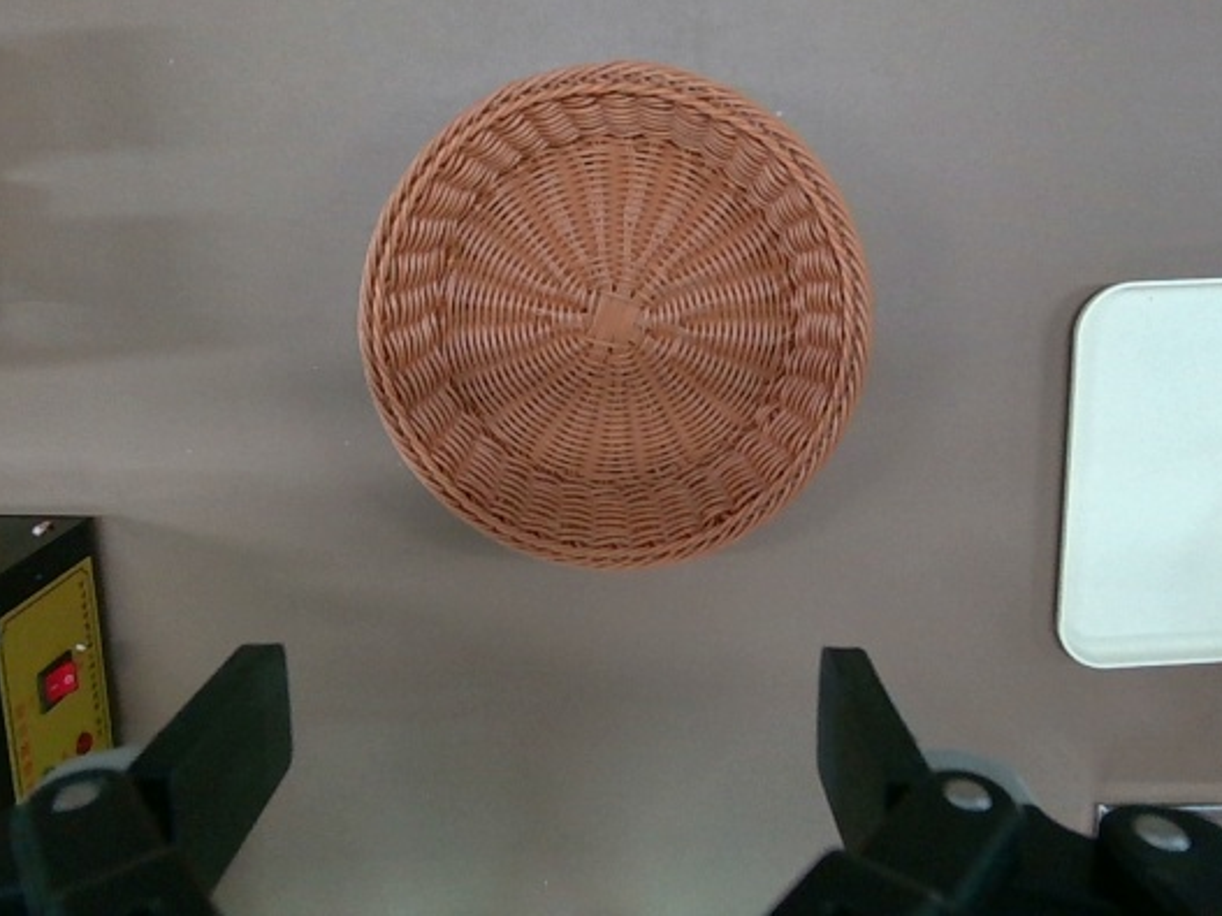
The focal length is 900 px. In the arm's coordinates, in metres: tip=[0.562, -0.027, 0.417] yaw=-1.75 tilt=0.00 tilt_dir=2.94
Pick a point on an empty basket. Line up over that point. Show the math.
Empty basket: pixel (615, 311)
Where the gripper would land: (604, 346)
Error right in the image: about 0.007 m
Error up in the image: about 0.021 m
Image right, in the arm's axes = (cos(yaw), sin(yaw)) = (cos(-1.75), sin(-1.75)) = (-0.178, -0.984)
Image up, in the arm's axes = (-sin(yaw), cos(yaw)) = (0.984, -0.178)
Move = error right * image right + error up * image up = 0.007 * (-0.178, -0.984) + 0.021 * (0.984, -0.178) = (0.019, -0.011) m
Goal = tip + move = (0.562, -0.027) + (0.019, -0.011) = (0.581, -0.038) m
Distance to move = sqrt(0.019^2 + (-0.011)^2) = 0.022 m
Lined up to begin with (within 0.02 m)? 0.022 >= 0.02, so no
